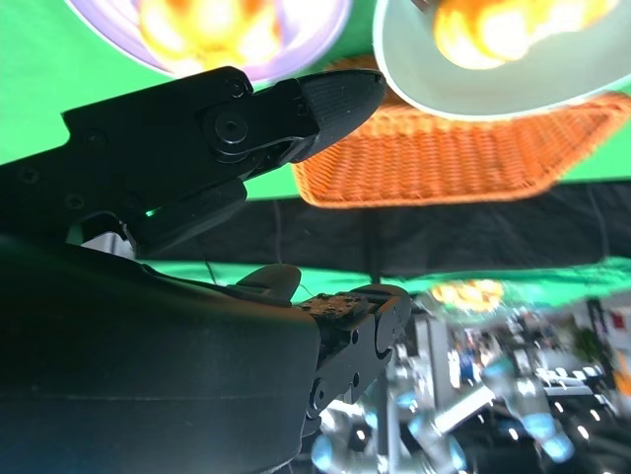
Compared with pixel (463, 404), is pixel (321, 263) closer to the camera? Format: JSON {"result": true}
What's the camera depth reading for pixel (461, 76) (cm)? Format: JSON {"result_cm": 29.0}
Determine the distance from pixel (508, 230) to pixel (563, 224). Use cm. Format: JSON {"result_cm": 12.5}
